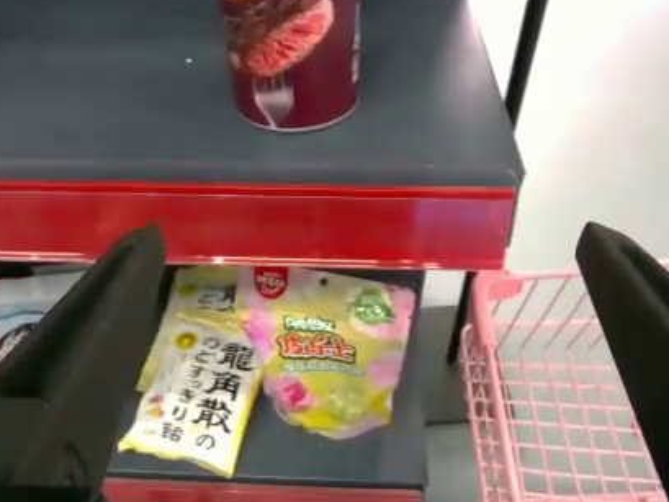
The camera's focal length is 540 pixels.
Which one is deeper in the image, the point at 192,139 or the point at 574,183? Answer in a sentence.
I'd go with the point at 574,183.
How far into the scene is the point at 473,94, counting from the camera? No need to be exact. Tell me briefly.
11 inches or so.
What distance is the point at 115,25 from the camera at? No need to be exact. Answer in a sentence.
I'd estimate 15 inches.
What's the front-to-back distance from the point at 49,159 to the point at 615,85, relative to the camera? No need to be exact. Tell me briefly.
About 70 inches further away.
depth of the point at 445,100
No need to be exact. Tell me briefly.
Somewhere near 11 inches.
